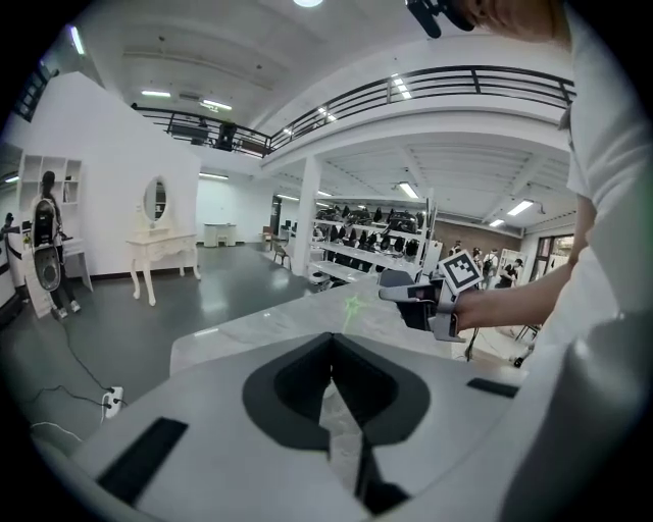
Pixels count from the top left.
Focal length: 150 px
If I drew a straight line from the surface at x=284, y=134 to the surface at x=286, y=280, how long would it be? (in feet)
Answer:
about 13.2 feet
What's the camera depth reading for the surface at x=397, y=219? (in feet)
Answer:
about 5.7 feet
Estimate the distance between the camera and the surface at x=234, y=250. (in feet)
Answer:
about 13.7 feet
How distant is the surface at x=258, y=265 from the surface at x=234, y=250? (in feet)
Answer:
about 5.1 feet
